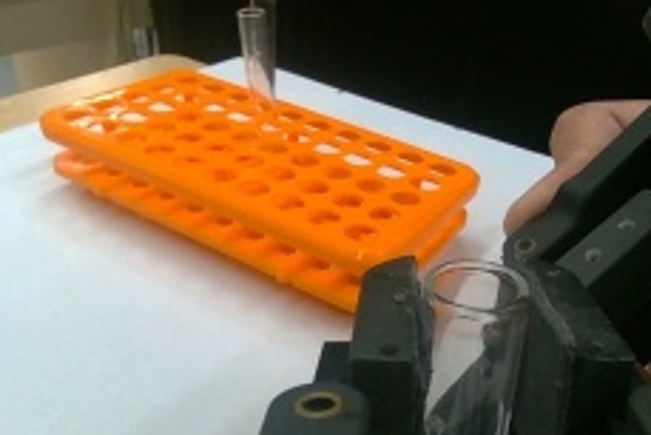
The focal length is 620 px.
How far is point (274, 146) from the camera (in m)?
0.366
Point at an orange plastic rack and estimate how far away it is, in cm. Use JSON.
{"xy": [314, 197], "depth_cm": 32.2}
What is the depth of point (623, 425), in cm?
7.4
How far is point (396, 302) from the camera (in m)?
0.093
